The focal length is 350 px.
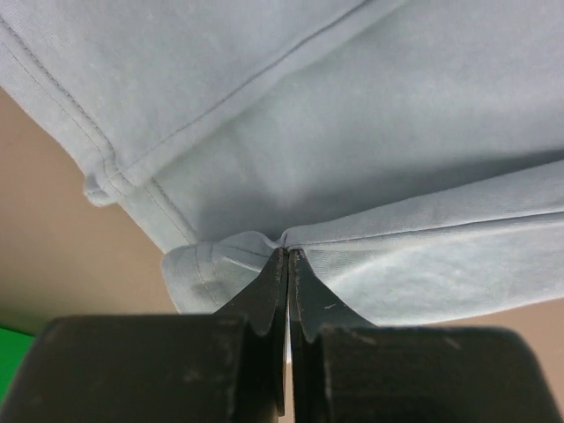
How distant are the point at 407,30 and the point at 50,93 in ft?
0.483

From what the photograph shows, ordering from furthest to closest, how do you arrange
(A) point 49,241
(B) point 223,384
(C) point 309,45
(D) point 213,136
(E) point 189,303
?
(A) point 49,241 > (E) point 189,303 > (D) point 213,136 > (C) point 309,45 > (B) point 223,384

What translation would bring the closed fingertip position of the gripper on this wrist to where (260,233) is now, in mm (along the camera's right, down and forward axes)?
(-13, -10, 7)

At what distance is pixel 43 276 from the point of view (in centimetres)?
20.8

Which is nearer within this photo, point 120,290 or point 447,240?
point 447,240

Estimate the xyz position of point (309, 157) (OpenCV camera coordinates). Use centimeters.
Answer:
(1.0, -2.4, 14.9)

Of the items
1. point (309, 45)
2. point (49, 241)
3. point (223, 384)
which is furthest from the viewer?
point (49, 241)

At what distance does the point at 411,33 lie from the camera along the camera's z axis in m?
0.119

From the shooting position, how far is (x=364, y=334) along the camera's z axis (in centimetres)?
3.3

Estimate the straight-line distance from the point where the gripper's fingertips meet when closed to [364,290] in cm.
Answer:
4.7

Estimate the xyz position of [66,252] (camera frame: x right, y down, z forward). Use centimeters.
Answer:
(-12.6, 2.3, 19.6)

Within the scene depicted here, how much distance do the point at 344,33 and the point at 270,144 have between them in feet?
0.168

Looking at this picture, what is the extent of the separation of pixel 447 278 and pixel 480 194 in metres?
0.048

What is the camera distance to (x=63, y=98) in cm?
14.7

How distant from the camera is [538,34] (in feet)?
0.376

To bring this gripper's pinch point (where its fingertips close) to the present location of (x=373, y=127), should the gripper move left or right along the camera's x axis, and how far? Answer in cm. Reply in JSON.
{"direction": "right", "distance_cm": 3.4}

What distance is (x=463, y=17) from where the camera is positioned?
11.5 cm

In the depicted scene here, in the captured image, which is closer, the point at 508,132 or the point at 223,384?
the point at 223,384

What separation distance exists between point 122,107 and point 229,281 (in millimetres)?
91

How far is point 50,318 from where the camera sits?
0.230 meters

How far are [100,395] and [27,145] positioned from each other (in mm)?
176

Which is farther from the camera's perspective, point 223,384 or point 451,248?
point 451,248

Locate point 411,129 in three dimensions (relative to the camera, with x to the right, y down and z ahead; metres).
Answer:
(0.050, -0.033, 0.137)

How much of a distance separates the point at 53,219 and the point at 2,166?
3.4 centimetres

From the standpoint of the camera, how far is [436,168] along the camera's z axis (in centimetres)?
14.3

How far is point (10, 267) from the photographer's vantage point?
208 millimetres

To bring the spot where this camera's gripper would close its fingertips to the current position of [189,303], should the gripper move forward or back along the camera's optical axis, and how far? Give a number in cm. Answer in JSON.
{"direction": "forward", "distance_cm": 2.3}
